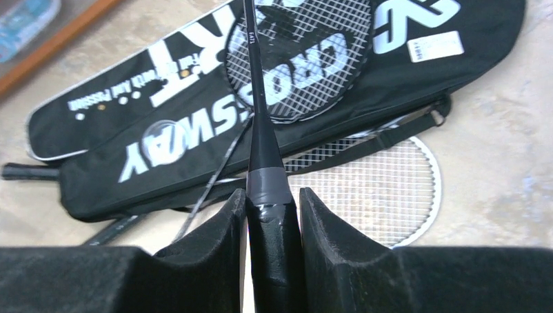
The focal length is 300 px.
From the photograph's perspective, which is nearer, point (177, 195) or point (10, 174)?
point (177, 195)

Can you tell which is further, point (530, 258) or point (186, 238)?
point (186, 238)

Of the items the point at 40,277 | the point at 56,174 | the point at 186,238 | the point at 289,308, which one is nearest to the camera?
the point at 40,277

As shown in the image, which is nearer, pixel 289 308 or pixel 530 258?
pixel 530 258

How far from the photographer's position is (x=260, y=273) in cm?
11.5

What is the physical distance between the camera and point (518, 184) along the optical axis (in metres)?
0.369

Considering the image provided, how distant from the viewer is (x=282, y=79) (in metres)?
0.422

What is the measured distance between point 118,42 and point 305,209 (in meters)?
0.529

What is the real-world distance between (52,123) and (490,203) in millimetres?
653

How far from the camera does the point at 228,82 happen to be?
0.441m

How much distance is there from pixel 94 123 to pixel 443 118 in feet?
1.678

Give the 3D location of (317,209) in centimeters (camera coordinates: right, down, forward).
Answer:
(1.5, 1.9, 10.9)

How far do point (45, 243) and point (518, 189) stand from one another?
69.0 centimetres

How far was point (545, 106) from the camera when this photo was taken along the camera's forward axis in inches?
14.87

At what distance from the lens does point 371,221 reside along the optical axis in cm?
39.3

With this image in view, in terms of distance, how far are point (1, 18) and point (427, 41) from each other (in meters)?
0.699

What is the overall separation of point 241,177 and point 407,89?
246 millimetres

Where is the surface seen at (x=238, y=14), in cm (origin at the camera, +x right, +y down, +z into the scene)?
(-5.7, -21.7, 45.8)

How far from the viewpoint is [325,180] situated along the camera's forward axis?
0.410 m

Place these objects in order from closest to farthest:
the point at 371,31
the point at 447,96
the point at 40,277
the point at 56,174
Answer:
the point at 40,277, the point at 447,96, the point at 371,31, the point at 56,174

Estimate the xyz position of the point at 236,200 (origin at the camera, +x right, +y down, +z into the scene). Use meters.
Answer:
(-0.016, 0.018, 0.119)

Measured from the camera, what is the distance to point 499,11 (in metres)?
0.369

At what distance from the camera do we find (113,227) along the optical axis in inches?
16.89
